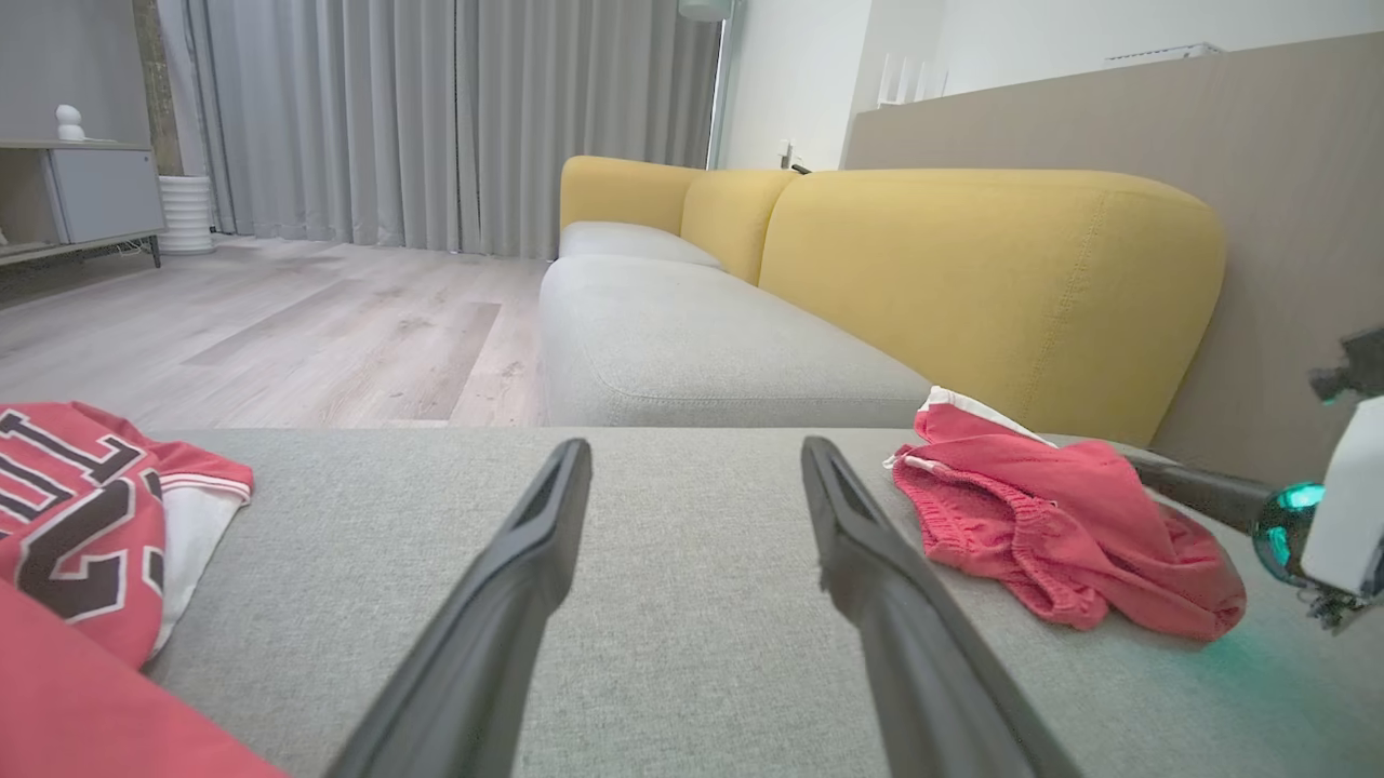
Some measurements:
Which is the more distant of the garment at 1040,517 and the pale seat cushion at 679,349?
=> the pale seat cushion
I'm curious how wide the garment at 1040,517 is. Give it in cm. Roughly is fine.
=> roughly 10 cm
